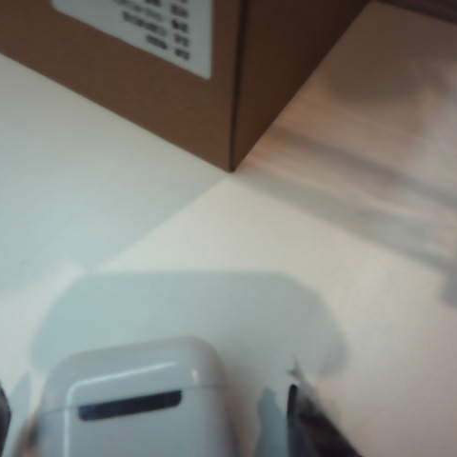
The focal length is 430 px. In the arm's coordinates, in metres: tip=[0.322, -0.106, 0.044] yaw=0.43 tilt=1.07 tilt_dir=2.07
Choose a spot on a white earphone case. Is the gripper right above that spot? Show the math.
White earphone case: pixel (136, 400)
Where the gripper would land: (159, 418)
Offset right in the picture: about -0.006 m
Offset up in the picture: about 0.004 m
Picture right, in the arm's axes = (cos(yaw), sin(yaw)) = (cos(0.43), sin(0.43)) = (0.909, 0.417)
Picture up, in the arm's axes = (-sin(yaw), cos(yaw)) = (-0.417, 0.909)
Move = offset right * picture right + offset up * picture up = -0.006 * (0.909, 0.417) + 0.004 * (-0.417, 0.909) = (-0.007, 0.001) m
New position = tip + move = (0.322, -0.106) + (-0.007, 0.001) = (0.315, -0.105) m
Length of the move = sqrt((-0.007)^2 + 0.001^2) = 0.007 m
Lined up (within 0.02 m)? 0.007 < 0.02, so yes
